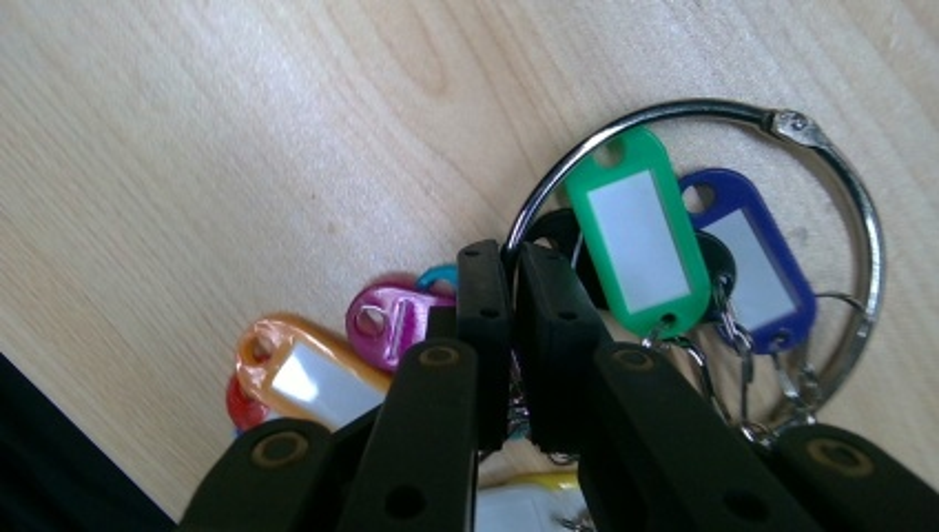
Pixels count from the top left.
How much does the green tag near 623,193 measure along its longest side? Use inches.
1.8 inches
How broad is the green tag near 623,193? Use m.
0.022 metres
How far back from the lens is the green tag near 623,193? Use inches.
4.2 inches
